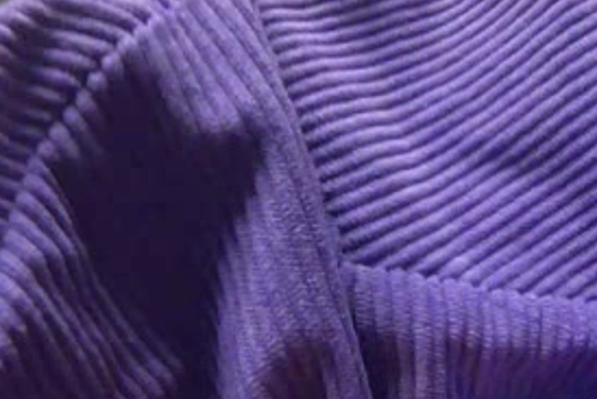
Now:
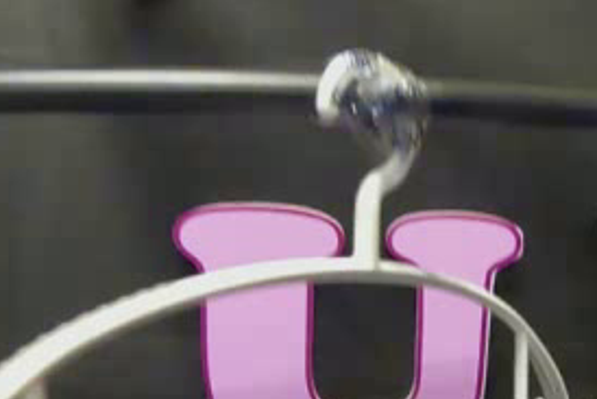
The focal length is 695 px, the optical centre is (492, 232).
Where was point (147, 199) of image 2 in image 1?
hidden
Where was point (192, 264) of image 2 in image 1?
hidden
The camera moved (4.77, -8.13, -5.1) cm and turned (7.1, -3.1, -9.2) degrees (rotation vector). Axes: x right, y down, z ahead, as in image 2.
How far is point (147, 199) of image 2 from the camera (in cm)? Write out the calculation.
Match in image 1: hidden, so can't triangulate
Estimated depth ≈ 54.4 cm
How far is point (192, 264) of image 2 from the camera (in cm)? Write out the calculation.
Match in image 1: hidden, so can't triangulate
Estimated depth ≈ 56.0 cm
